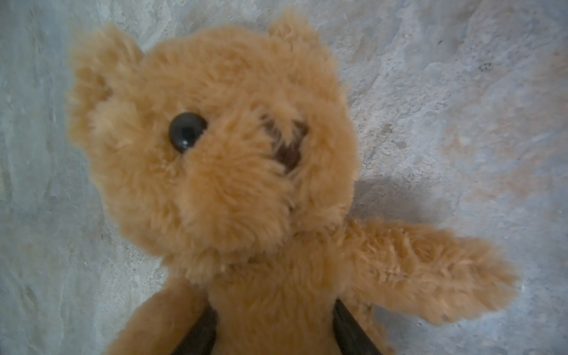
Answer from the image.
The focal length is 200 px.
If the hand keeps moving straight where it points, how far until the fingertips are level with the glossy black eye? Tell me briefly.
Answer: Estimated 0.013 m.
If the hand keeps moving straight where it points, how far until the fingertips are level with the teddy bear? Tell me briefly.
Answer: Estimated 0.013 m.
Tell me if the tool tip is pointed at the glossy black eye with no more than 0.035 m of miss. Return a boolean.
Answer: False
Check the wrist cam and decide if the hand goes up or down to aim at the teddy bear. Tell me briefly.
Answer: Up, in the image.
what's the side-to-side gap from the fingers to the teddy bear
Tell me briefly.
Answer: 0.022 m left, more or less.
